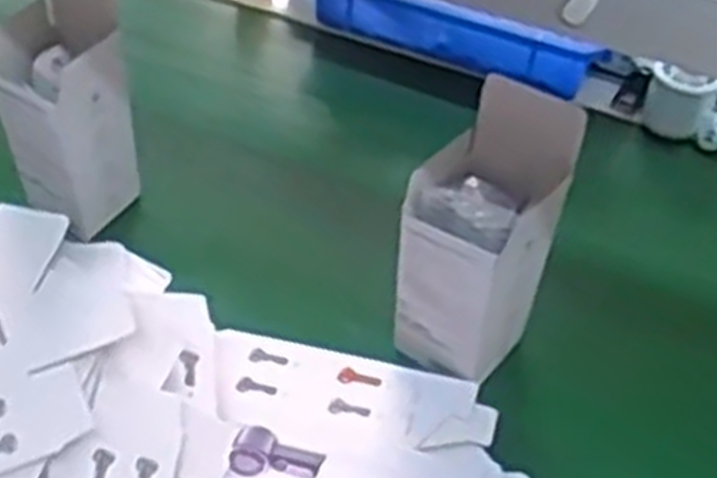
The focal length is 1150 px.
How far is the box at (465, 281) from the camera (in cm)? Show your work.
Edges: (522, 82), (431, 367)
Actual size: about 20.5 cm
Size in pixels = sqrt((522 - 431)^2 + (367 - 82)^2) = 299 px
Depth = focal length * actual size / size in pixels = 1150 * 20.5 / 299 = 78.8 cm
